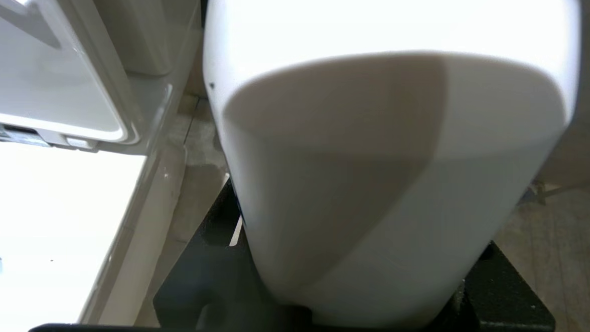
The spot at (43, 87) — depth, in cm? Number only.
25.7
How far from the camera would you say the spot at (589, 55) is, in cm? Number only.
51.5
What distance separates the spot at (15, 169) from the camera, in cm? Number only.
31.9
Estimate the distance from the camera to the spot at (107, 257). (in cm) Number only.
31.3
Find the distance between the spot at (106, 257) and the camera. (in cm) Number only.
31.2
Camera-to-spot at (80, 170) range, in cm? Number only.
33.0
Can you estimate how far the spot at (43, 87) is from the spot at (106, 257), in cm? Number only.
15.9
